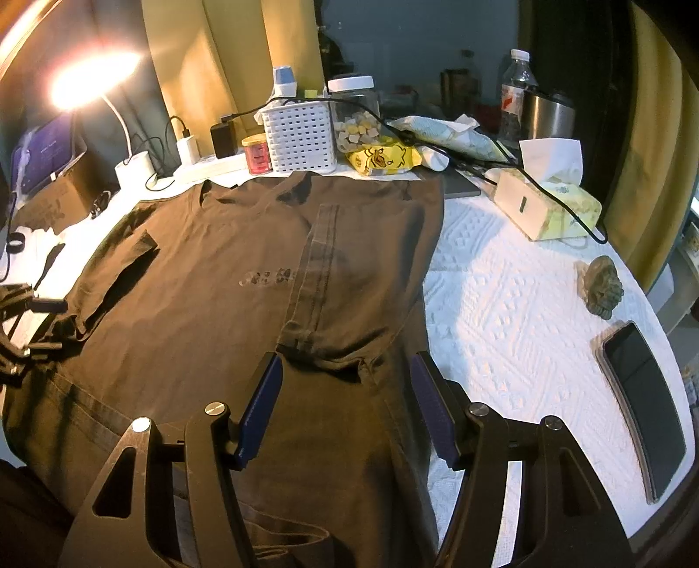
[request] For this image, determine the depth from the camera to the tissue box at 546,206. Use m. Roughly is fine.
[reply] About 0.20 meters.
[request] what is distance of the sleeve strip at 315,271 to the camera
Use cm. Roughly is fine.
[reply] About 22 centimeters.
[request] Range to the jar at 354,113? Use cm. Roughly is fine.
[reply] Roughly 32 centimeters.
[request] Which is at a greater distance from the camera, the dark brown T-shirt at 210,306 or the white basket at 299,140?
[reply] The white basket is further away.
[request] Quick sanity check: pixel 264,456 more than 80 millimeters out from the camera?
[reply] Yes
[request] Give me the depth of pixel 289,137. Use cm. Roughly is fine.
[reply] It's roughly 33 centimeters from the lens.
